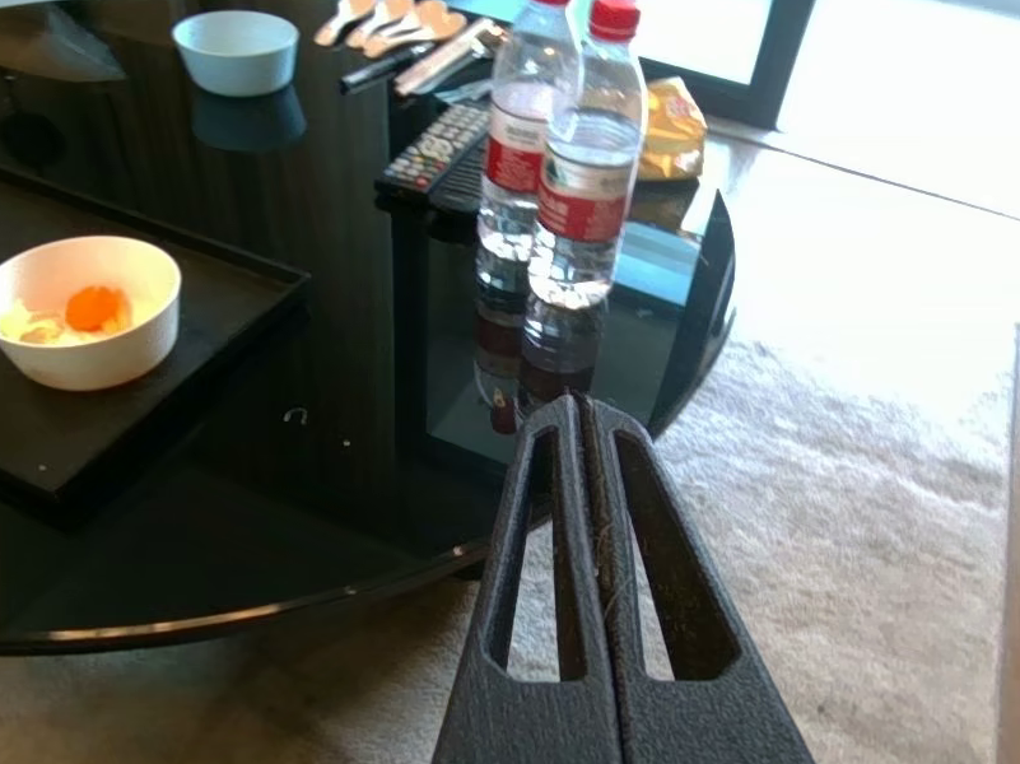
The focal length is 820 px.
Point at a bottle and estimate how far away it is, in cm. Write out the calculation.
Location: (600, 106)
Opposite edges: (545, 151), (636, 168)
Span in pixels = sqrt((636 - 545)**2 + (168 - 151)**2) = 93 px
True span ~ 6.3 cm
Distance from the camera = focal length * true span / span in pixels = 820 * 6.3 / 93 = 55.5 cm
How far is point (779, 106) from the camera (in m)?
1.850
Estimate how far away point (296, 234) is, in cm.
67.0
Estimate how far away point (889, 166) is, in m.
1.785
